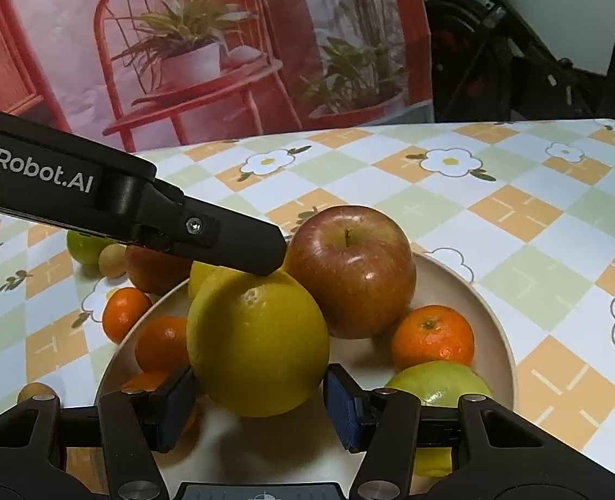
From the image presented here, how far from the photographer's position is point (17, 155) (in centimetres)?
6.2

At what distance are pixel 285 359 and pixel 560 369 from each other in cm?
14.5

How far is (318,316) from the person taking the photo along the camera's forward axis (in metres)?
0.130

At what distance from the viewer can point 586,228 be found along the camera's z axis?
0.782 feet

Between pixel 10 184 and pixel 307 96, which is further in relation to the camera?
pixel 307 96

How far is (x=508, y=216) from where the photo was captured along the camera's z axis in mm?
266

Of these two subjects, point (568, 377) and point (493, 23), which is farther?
point (493, 23)

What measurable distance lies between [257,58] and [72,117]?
453 millimetres

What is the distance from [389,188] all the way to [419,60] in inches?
39.09

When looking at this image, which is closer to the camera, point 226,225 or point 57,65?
point 226,225

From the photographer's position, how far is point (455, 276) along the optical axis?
0.195 meters

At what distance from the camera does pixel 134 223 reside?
8.2 centimetres

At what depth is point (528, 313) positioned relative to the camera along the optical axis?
0.199m

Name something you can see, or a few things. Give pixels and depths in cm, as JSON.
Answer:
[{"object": "red apple", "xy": [355, 272], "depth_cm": 17.4}, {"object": "printed backdrop", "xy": [181, 21], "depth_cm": 77.0}, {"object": "big yellow citrus", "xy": [257, 343], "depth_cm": 11.6}, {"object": "green-yellow fruit", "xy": [439, 381], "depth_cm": 13.1}, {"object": "mandarin", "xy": [126, 313], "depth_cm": 22.0}, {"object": "cream plate", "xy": [491, 332], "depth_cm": 16.7}]

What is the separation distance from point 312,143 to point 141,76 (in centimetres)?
58.7

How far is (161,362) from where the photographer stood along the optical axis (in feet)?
0.610

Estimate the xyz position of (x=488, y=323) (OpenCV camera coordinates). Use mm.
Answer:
(83, 32, 170)

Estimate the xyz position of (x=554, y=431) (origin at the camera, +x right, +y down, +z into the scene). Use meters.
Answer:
(0.114, 0.077, 0.145)
